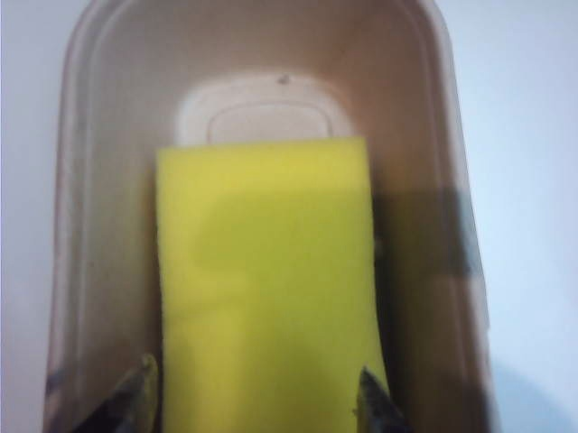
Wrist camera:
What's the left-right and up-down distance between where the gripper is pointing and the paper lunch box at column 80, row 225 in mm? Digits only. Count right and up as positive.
[-51, 20]
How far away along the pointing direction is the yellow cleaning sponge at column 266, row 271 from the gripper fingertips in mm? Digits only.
31
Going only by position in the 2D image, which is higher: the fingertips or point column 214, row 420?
the fingertips
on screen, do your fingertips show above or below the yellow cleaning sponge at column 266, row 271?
below
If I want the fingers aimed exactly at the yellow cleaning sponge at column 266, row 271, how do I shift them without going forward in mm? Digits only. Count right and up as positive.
[0, 5]
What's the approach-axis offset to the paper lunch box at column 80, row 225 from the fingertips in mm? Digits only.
33
